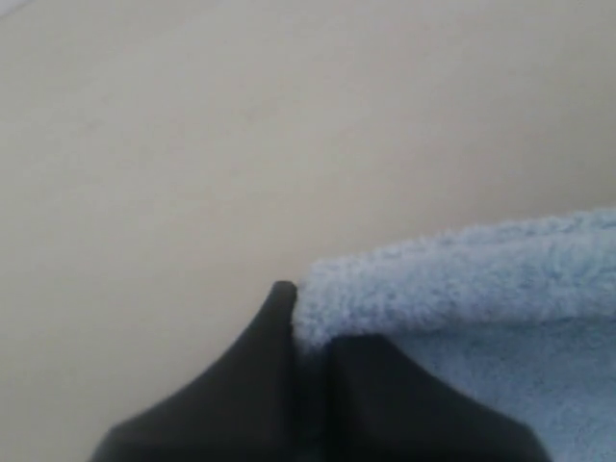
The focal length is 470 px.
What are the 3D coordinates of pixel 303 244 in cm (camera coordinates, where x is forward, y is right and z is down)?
(27.5, -0.1, 2.1)

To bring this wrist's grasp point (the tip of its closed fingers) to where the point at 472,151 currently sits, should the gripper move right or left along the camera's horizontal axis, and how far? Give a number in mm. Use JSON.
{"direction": "right", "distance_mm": 86}

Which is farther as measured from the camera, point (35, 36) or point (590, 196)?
point (35, 36)

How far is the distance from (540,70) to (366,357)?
0.225 metres

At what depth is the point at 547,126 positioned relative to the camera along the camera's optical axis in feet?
0.787

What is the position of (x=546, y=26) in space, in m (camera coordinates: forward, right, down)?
(0.254, 0.127, -0.097)

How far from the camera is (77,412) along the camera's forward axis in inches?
12.11

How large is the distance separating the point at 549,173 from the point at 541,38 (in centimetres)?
7.6

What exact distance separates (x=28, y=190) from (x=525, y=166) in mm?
368

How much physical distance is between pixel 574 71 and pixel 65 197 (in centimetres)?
35.0

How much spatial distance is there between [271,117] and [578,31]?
178 millimetres

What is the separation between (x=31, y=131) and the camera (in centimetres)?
40.9

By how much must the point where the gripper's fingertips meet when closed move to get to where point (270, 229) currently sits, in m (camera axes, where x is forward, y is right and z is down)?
(0.168, -0.023, -0.020)

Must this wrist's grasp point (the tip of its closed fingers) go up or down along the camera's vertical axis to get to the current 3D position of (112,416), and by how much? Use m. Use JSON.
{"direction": "down", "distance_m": 0.096}

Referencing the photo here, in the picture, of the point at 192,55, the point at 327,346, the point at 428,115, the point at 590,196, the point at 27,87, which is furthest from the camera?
the point at 27,87

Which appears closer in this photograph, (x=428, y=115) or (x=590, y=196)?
(x=590, y=196)

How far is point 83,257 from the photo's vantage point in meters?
0.344

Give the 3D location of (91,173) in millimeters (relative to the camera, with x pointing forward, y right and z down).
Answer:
(365, -164, -27)

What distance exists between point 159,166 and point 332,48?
146 millimetres

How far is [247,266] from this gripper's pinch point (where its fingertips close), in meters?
0.172

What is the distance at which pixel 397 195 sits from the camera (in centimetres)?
26.1

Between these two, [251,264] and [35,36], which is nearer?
[251,264]

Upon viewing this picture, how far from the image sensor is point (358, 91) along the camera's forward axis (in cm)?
28.9

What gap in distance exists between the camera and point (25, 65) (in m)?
0.438

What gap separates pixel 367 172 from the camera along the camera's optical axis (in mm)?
271

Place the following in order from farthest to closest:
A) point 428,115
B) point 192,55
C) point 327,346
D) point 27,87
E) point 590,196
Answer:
point 27,87, point 192,55, point 428,115, point 590,196, point 327,346

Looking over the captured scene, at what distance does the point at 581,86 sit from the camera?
0.239 metres
